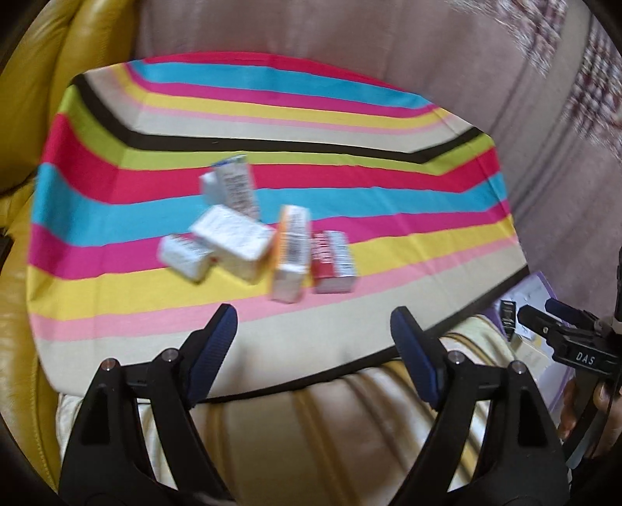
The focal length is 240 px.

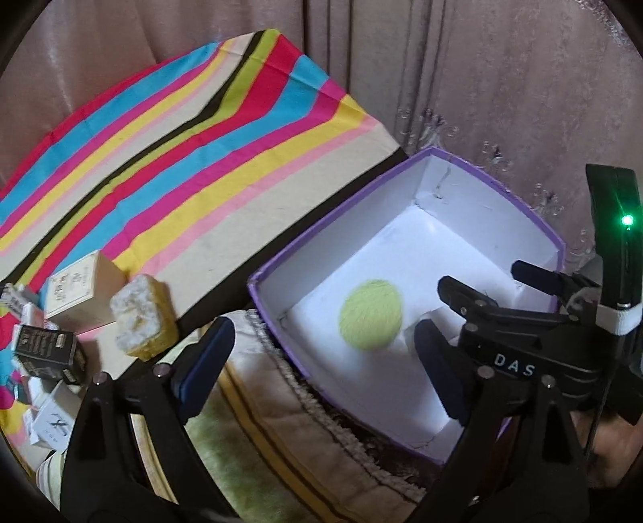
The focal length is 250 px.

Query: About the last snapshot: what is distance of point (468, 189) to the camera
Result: 30.8 centimeters
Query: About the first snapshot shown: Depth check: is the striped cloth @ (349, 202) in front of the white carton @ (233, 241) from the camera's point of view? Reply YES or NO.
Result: NO
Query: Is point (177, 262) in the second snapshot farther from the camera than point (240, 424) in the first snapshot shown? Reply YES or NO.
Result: YES
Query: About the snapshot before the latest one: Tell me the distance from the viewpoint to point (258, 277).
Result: 21.1 centimeters
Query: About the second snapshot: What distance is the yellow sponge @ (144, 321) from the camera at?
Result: 14.3 centimeters
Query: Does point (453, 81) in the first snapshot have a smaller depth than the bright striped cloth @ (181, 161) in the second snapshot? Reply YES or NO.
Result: NO
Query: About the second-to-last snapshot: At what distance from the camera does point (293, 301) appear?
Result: 20.0 centimeters
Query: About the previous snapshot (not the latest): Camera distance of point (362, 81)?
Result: 51.9 centimeters
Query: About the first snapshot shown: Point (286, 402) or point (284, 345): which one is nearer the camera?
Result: Point (286, 402)
